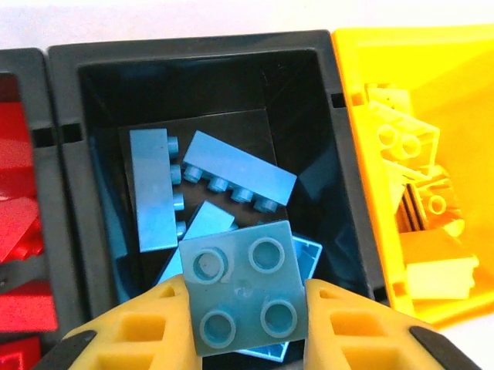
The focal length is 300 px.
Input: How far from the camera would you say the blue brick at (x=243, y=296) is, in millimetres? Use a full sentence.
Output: Looking through the camera, the blue brick at (x=243, y=296) is about 80 mm away.
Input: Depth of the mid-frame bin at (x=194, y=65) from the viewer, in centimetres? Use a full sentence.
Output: The z-distance from the camera to the mid-frame bin at (x=194, y=65) is 13 cm.
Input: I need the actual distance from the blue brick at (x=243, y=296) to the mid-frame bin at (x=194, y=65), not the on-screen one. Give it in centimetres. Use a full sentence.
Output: The distance from the blue brick at (x=243, y=296) to the mid-frame bin at (x=194, y=65) is 10 cm.
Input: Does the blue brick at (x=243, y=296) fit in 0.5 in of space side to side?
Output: No
